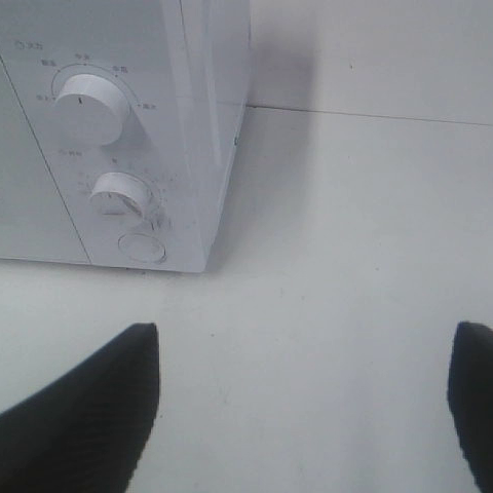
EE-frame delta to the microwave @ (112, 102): left 102 mm / up 36 mm / forward 187 mm
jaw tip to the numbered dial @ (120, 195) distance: 247 mm
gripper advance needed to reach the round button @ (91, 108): 184 mm
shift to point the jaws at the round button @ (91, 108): left 112 mm / up 33 mm
